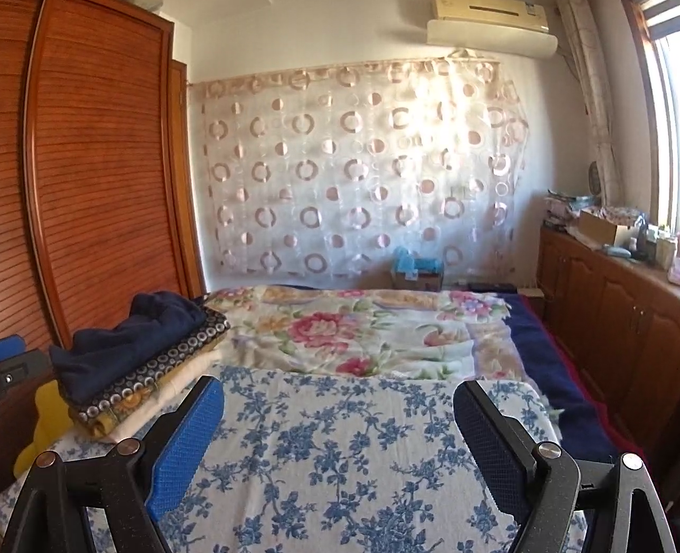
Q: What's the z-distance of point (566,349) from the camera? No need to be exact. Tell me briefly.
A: 152cm from the camera.
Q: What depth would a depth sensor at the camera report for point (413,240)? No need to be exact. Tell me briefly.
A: Estimated at 208cm.
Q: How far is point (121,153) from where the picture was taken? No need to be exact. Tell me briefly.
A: Estimated at 93cm.
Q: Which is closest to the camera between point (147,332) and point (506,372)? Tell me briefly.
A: Going with point (147,332).
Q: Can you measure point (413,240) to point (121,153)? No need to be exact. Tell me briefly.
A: Roughly 173cm.
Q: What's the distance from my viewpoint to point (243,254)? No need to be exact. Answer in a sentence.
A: The camera is 229cm from point (243,254).
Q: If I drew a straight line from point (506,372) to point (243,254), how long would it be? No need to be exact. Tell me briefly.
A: approx 193cm
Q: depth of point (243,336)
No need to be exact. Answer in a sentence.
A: I'd say 115cm.
